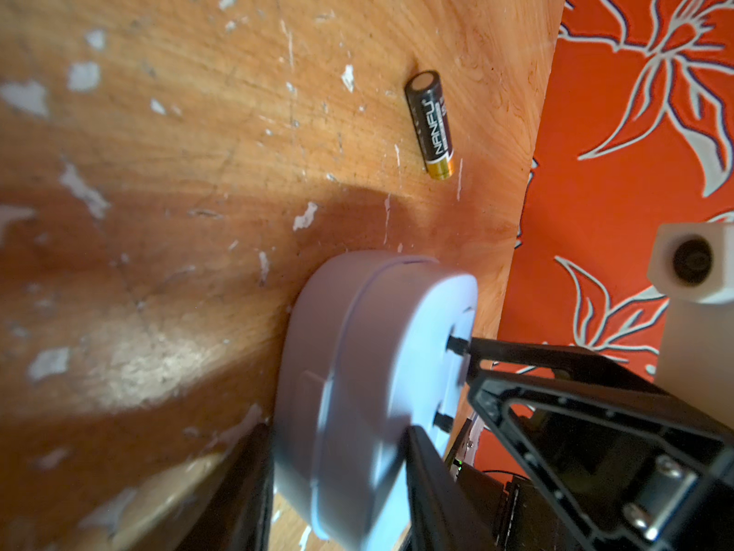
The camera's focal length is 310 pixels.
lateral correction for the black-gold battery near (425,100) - right
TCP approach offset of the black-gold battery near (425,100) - 7.9 cm
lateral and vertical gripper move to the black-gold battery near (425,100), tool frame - right 3.2 cm, up 8.8 cm
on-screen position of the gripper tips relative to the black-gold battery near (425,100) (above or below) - below
